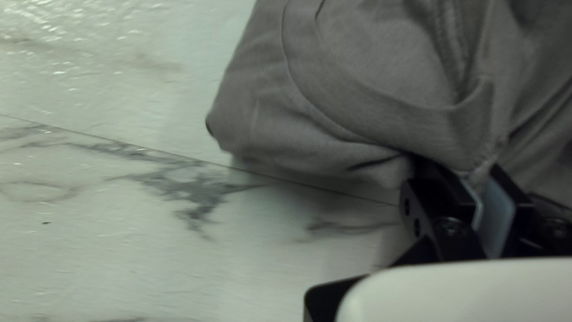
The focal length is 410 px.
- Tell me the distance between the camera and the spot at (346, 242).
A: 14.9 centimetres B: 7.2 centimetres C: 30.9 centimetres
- C
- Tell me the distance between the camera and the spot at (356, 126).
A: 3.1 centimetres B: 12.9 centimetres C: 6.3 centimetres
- B
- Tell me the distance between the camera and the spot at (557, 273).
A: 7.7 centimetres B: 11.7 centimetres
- A
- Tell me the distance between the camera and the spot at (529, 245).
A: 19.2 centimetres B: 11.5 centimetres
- B
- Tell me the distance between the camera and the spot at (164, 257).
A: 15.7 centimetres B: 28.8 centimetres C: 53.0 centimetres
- B
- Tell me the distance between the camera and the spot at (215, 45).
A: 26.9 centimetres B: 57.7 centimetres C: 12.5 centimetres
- A
